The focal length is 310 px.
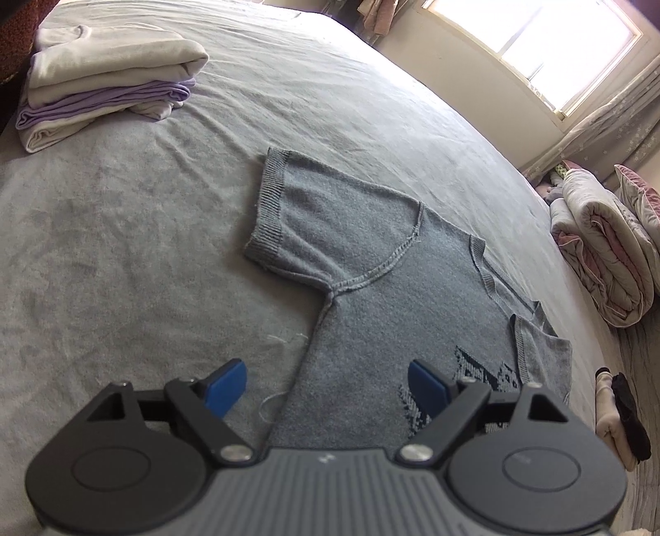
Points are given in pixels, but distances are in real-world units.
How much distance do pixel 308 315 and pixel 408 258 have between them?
0.136m

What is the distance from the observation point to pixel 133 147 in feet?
0.638

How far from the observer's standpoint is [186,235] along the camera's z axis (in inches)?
7.20

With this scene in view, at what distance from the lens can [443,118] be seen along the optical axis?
84.9 cm

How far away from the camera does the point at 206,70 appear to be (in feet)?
1.022

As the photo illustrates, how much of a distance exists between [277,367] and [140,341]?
0.078m

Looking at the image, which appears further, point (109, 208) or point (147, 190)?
point (147, 190)

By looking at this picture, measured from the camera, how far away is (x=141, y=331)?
0.140m

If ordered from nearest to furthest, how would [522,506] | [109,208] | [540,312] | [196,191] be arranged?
[522,506] → [109,208] → [196,191] → [540,312]

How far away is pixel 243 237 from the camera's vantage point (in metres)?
0.205

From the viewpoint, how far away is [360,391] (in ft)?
0.622

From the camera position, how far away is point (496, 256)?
1.399 feet

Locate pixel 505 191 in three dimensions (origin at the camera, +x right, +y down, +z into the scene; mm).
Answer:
(495, -272, 714)

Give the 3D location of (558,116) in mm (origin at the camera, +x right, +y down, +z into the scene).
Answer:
(1746, -1303, 1523)

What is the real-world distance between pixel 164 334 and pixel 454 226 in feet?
1.164

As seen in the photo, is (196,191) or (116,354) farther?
(196,191)

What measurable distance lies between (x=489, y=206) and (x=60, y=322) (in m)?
0.660
